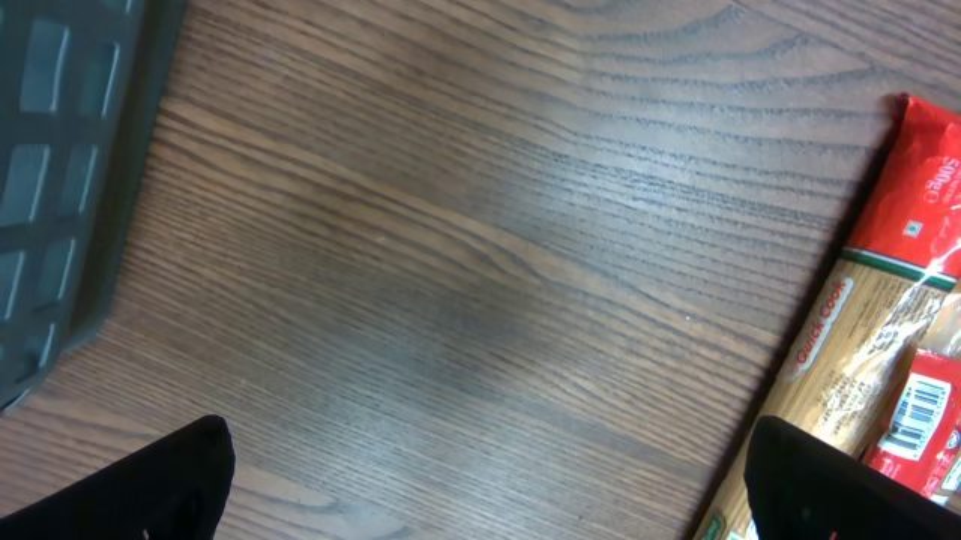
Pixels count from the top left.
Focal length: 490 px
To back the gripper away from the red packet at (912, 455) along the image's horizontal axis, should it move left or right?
Left
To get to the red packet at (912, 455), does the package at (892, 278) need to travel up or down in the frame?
Down
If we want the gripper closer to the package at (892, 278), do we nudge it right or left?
Right
